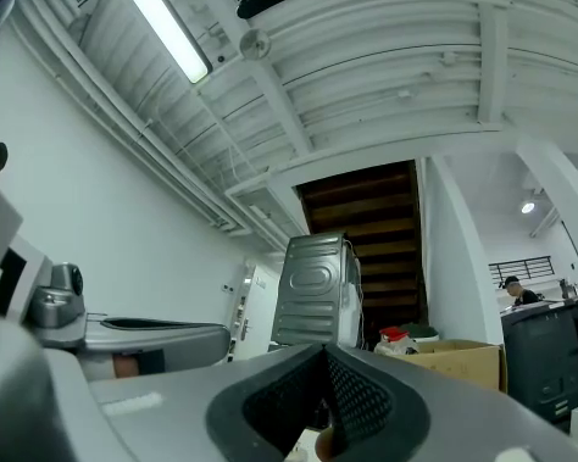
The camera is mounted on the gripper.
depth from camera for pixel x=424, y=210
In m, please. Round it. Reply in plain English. The depth is 1.7 meters.
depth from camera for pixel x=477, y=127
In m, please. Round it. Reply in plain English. The depth is 0.9 meters.
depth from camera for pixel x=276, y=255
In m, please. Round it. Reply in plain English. The depth is 3.4 meters.
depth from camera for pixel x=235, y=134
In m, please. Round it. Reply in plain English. The depth is 1.8 meters.
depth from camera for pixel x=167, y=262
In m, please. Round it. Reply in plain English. The depth is 2.0 meters.
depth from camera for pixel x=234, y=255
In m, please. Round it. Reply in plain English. The depth is 2.9 meters.
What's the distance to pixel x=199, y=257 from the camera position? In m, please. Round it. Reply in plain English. 2.4 meters or so.
